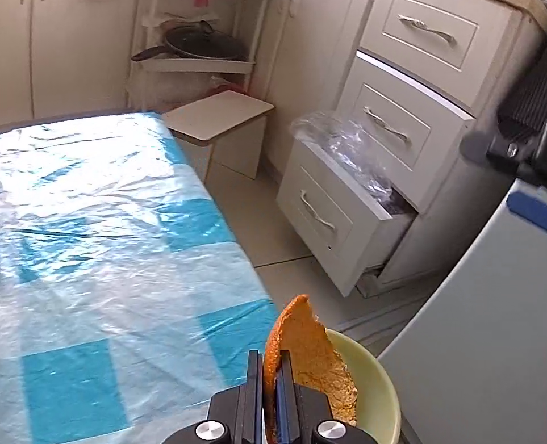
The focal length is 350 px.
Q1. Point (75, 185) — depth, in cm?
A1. 27.1

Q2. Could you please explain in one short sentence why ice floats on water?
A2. Ice floats because it is less dense than liquid water.

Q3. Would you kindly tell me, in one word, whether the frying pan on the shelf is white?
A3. Black.

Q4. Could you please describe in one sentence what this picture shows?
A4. A gripper holds a piece of orange peel above a pale yellow-green container, beside a table with a blue and white checked cover, in a room with white drawers and a shelf holding a pan.

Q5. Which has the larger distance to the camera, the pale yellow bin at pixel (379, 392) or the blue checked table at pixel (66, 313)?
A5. pale yellow bin

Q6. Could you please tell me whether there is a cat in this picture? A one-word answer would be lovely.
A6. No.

